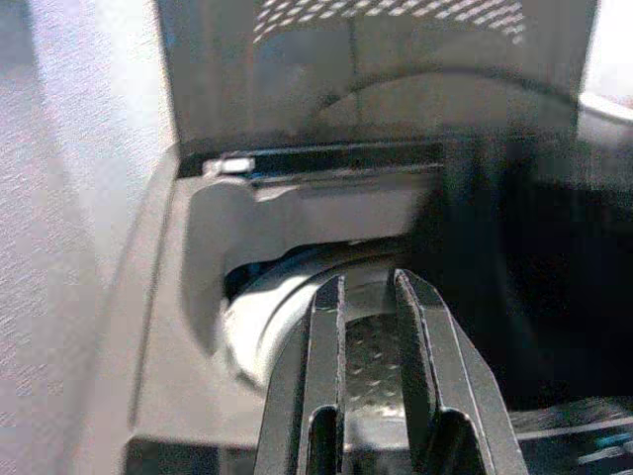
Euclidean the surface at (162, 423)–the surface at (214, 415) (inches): 0.8
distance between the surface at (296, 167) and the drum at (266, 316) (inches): 6.2
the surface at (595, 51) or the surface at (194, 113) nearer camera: surface at (194, 113)
